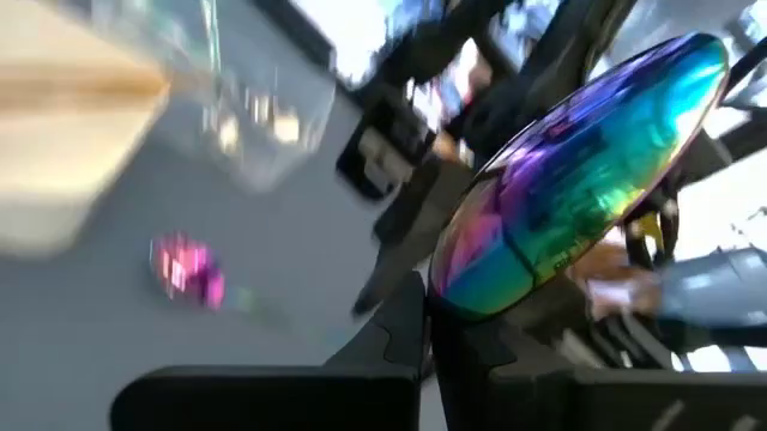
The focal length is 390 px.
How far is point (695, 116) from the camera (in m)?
0.066
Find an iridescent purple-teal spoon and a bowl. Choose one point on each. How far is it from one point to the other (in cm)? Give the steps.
Iridescent purple-teal spoon: at (575, 180), depth ~ 6.9 cm
Bowl: at (450, 298), depth ~ 7.9 cm
Offset across the image ~ 3.1 cm
Depth offset = 7.9 - 6.9 = 1.0 cm
Distance = sqrt(offset across the image**2 + depth offset**2) = sqrt(3.1**2 + 1.0**2) = 3.3 cm
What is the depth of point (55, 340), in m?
0.231
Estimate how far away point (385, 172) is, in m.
0.209
